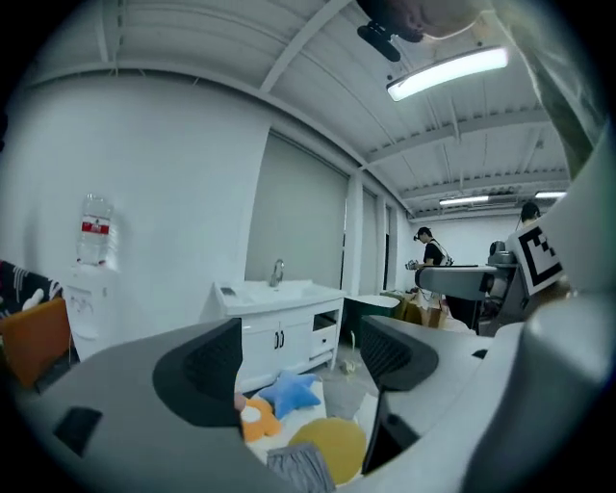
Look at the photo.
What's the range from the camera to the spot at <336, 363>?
4.0ft
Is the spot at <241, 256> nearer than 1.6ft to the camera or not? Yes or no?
No
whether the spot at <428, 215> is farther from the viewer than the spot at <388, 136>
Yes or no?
Yes
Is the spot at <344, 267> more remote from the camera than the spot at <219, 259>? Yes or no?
Yes
